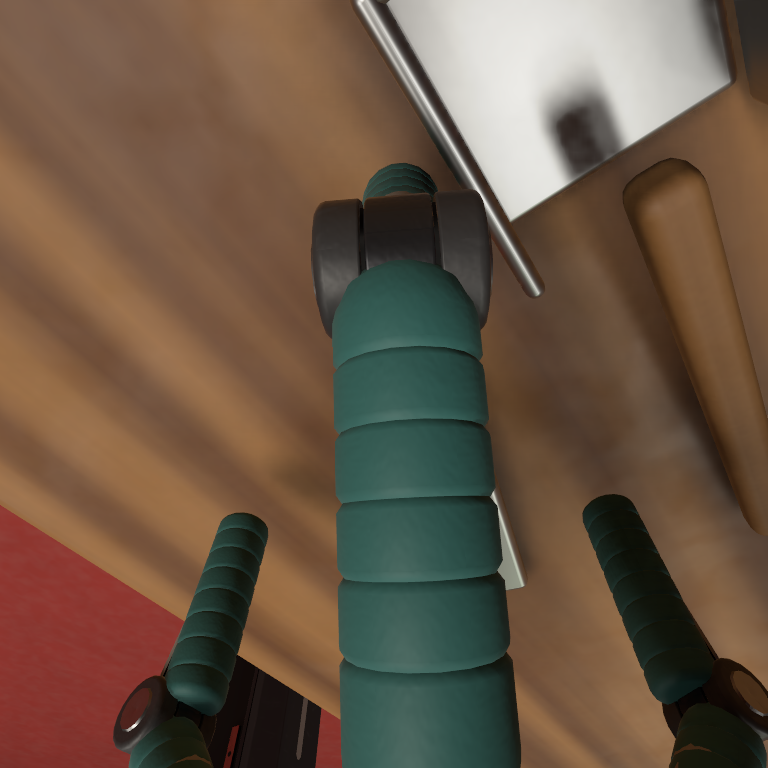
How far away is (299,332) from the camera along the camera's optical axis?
0.142 metres

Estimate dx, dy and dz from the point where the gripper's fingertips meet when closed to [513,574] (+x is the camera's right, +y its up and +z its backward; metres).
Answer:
(0.038, -0.054, -0.056)

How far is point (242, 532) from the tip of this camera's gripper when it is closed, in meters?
0.053

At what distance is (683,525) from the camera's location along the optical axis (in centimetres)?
18.4

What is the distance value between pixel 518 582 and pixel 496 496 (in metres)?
0.045

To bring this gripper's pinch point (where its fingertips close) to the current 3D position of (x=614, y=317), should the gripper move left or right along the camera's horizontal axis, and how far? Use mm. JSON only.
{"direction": "right", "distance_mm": 52}

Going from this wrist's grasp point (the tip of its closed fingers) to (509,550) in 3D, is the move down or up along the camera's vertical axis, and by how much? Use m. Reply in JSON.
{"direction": "down", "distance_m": 0.044}

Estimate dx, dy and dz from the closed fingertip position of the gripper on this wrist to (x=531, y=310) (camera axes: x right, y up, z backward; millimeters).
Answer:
(30, 32, -6)

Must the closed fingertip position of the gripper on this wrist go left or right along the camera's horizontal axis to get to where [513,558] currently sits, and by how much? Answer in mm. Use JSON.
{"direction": "right", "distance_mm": 36}

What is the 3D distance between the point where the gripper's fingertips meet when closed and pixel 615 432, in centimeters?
6.8

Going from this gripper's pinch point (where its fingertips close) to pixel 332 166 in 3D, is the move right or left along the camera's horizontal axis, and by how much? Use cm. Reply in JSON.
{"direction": "left", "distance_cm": 2.0}

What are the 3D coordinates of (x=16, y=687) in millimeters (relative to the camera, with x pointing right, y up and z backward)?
(-1294, -1069, -1870)

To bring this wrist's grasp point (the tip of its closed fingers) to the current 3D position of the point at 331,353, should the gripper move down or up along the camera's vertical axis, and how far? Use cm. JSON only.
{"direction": "up", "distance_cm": 2.1}

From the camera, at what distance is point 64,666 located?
1782 millimetres

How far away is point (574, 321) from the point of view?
139 mm

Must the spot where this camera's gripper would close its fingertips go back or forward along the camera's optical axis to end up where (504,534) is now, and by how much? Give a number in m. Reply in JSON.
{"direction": "forward", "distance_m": 0.044}

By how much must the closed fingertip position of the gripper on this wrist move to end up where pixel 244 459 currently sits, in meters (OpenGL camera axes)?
(-0.053, -0.011, -0.037)

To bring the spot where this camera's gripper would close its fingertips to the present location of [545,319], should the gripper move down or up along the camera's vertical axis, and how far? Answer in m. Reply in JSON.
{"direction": "up", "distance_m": 0.030}
